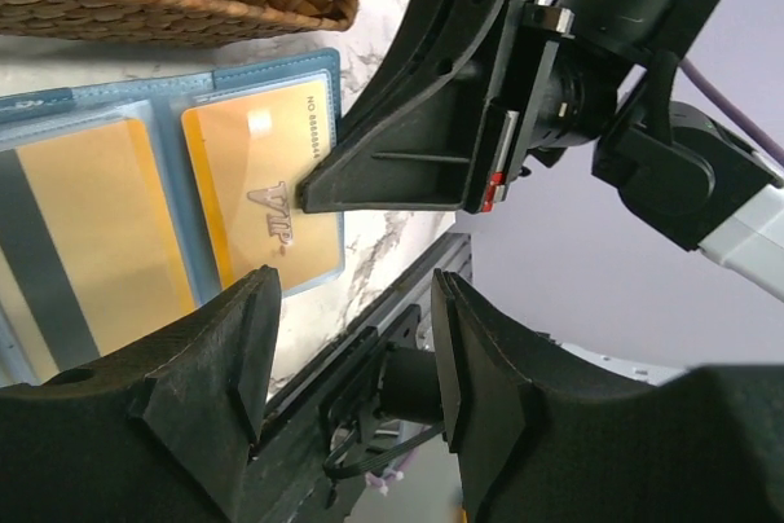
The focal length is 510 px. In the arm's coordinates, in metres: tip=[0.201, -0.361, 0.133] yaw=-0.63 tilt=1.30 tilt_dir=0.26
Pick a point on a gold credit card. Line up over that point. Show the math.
Gold credit card: pixel (252, 144)
Spot straight below the gripper: (171, 269)
Error right in the picture ≈ 0.017 m
Error up in the picture ≈ 0.045 m
Picture right, in the arm's axes = (cos(yaw), sin(yaw)) = (cos(-0.63), sin(-0.63)) = (0.808, -0.589)
Picture up, in the arm's axes = (-sin(yaw), cos(yaw)) = (0.589, 0.808)
Move = error right · picture right + error up · picture up = 0.017 · (0.808, -0.589) + 0.045 · (0.589, 0.808) = (0.040, 0.026) m
Goal = tip + move = (0.201, -0.361) + (0.040, 0.026) = (0.241, -0.335) m
Length of the move = √(0.040² + 0.026²) = 0.048 m
Lined up before moving (within 0.02 m)? 0.048 ≥ 0.02, so no
